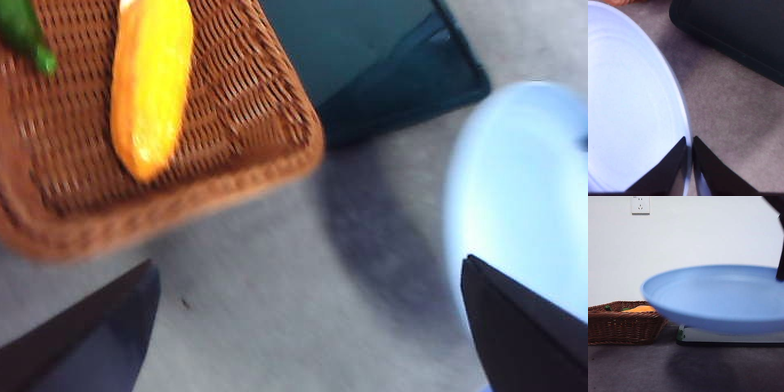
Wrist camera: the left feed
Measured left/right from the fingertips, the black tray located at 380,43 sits 2.5 inches right.
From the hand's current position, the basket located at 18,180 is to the left.
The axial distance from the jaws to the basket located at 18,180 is 5.6 inches.
